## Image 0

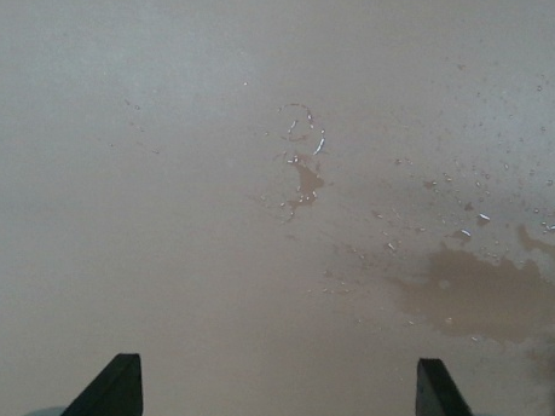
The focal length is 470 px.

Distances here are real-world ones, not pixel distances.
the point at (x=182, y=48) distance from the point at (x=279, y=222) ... 23.7 cm.
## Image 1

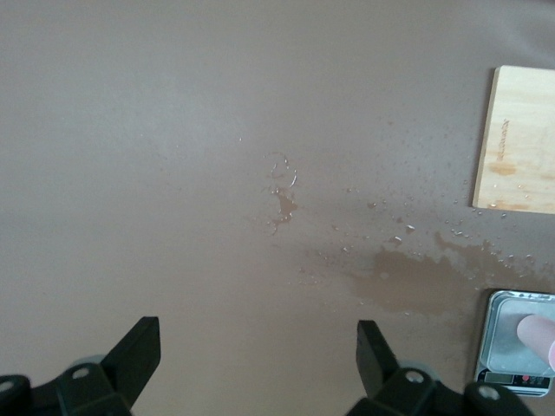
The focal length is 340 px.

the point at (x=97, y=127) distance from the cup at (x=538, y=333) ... 80.7 cm.
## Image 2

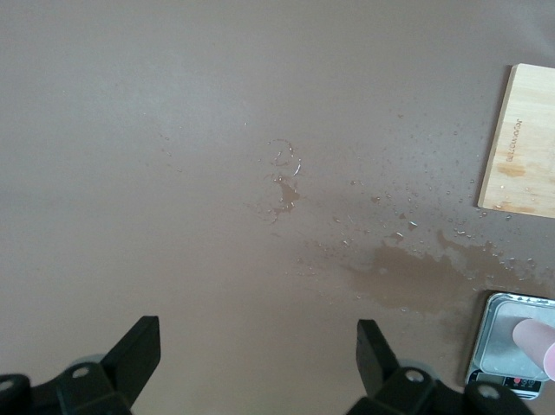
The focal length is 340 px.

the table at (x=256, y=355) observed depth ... 63.2 cm.
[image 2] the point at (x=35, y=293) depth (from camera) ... 60.3 cm.
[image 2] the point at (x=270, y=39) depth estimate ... 53.6 cm.
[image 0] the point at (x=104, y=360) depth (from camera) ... 63.4 cm.
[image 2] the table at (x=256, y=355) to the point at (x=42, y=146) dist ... 52.5 cm.
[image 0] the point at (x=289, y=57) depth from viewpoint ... 55.5 cm.
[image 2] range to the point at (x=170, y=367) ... 63.3 cm.
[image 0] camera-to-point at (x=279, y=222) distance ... 59.0 cm.
